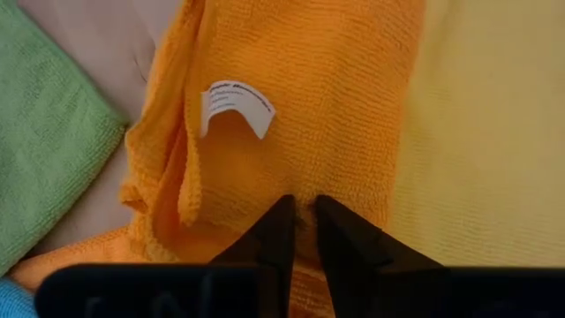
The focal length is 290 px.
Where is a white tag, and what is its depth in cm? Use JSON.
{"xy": [230, 95], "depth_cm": 10.4}
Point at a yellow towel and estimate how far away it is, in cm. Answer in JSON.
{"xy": [479, 210], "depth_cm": 11.5}
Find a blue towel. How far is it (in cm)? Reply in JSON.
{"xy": [16, 299], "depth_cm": 14.0}
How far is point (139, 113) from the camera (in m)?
0.16
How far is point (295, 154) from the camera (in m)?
0.11
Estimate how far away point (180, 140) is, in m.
0.11
